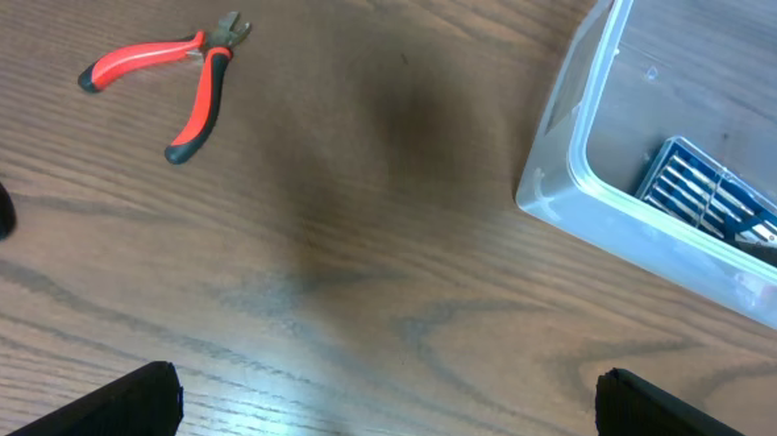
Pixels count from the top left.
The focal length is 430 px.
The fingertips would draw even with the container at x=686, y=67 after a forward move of 28.9 centimetres.
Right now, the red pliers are 27.9 centimetres from the gripper tips.
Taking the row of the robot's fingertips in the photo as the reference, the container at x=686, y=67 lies above it.
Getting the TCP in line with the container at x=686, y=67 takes 23.4 centimetres to the right and 4.6 centimetres up.
